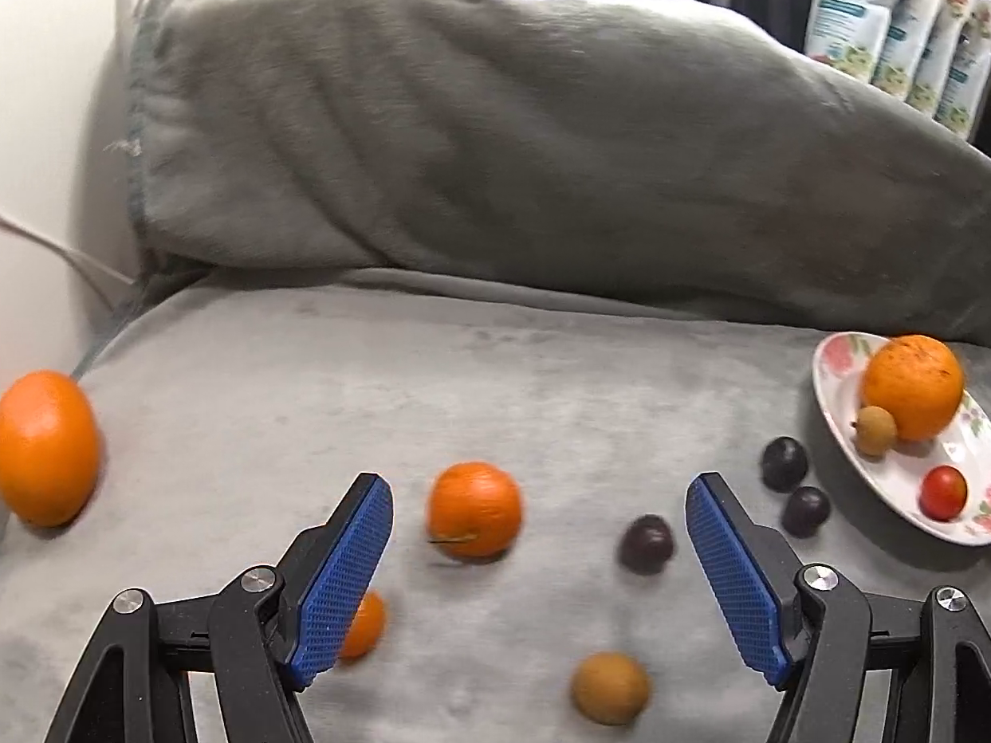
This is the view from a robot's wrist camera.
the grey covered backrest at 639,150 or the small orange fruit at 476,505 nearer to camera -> That's the small orange fruit.
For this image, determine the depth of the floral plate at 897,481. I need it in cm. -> Somewhere near 22.9 centimetres.
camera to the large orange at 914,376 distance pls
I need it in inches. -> Close to 9.1 inches.
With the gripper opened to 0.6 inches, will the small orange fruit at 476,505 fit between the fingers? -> Nope
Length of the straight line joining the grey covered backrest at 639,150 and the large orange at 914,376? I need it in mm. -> About 213 millimetres.
